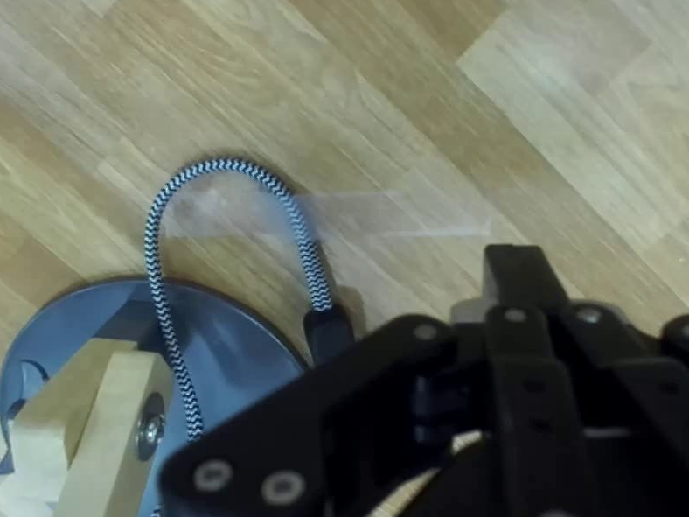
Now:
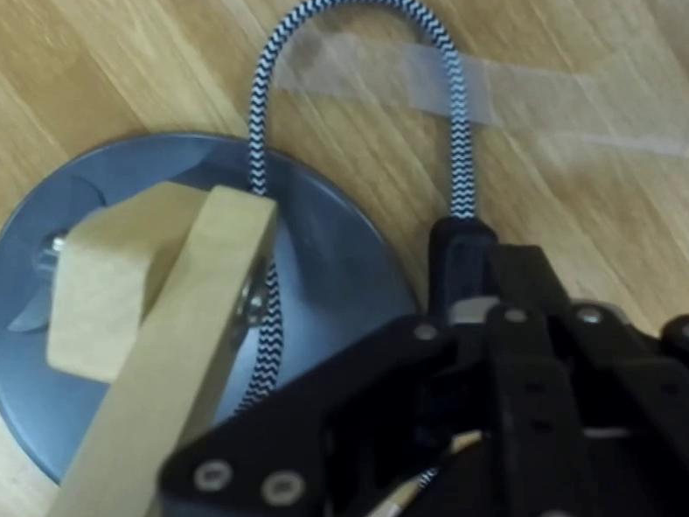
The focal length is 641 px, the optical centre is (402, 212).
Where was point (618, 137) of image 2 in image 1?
[428, 229]
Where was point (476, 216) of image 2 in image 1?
[334, 305]
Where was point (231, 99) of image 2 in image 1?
[139, 250]
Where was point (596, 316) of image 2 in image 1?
on the gripper
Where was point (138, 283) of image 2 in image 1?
[60, 445]
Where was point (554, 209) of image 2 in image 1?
[394, 287]
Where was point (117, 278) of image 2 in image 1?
[47, 445]
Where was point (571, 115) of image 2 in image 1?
[389, 219]
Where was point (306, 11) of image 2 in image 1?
[170, 190]
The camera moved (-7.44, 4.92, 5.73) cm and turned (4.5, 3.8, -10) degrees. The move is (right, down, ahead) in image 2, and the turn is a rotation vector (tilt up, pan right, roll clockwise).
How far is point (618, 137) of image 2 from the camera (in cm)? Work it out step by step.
Same point in image 1: (428, 229)
Lens distortion: small
Corrected for the turn = (428, 229) rotated by (-4.5, -3.8, 10) degrees = (378, 280)
Parallax in x = 378 − 618 = -240 px
Pixels from centre = 378 − 402 = -24 px
Depth = (focal length × move right − pixels from centre × move ahead) / parallax = (641 × (-7.44) − (-24) × 5.73) / (-240) = (-4769.04 − (-137.52)) / (-240) = -4631.52 / (-240) = 19.3 cm
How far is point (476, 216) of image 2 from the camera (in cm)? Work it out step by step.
Same point in image 1: (334, 305)
Lens distortion: small
Corrected for the turn = (334, 305) rotated by (-4.5, -3.8, 10) degrees = (270, 341)
Parallax in x = 270 − 476 = -206 px
Pixels from centre = 270 − 402 = -132 px
Depth = (focal length × move right − pixels from centre × move ahead) / parallax = (641 × (-7.44) − (-132) × 5.73) / (-206) = (-4769.04 − (-756.36)) / (-206) = -4012.68 / (-206) = 19.5 cm
